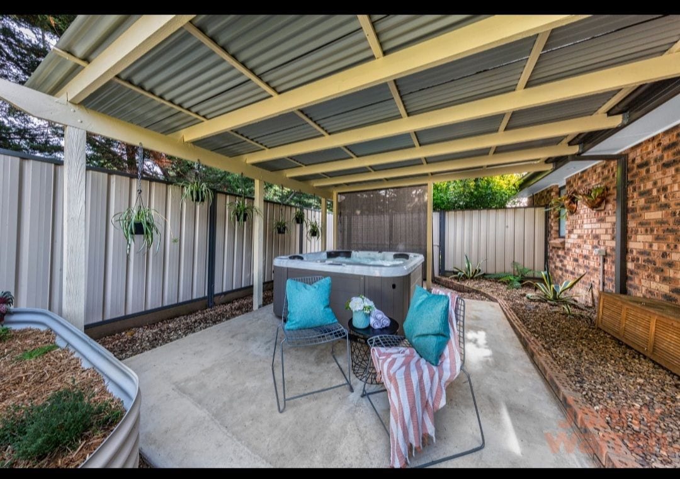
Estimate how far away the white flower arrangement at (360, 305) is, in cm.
202.5
